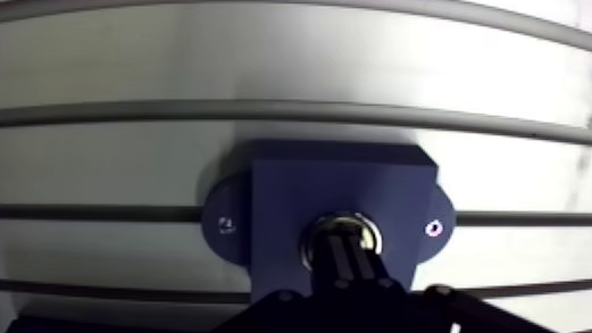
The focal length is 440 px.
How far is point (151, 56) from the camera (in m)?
0.165
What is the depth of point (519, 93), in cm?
17.3
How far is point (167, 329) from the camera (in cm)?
23.6
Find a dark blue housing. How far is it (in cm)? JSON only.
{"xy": [338, 186], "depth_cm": 17.1}
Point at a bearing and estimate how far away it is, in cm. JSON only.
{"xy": [364, 229], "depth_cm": 17.5}
